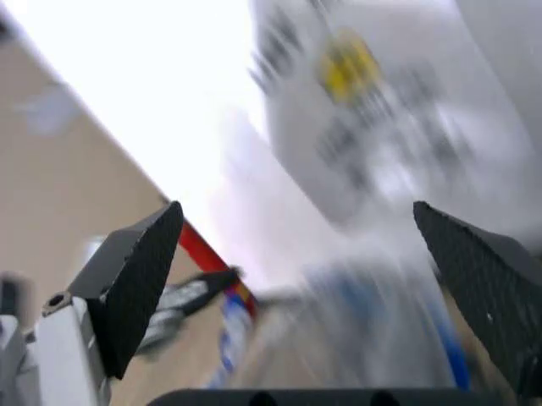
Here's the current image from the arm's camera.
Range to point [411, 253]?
Approximately 51.7 centimeters.
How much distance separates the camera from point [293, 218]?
Approximately 64.1 centimeters.
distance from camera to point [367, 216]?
Approximately 51.6 centimeters.
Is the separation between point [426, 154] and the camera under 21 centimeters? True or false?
False.
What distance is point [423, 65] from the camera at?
Approximately 27.8 centimeters.
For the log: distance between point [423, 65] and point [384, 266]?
Approximately 37.4 centimeters.
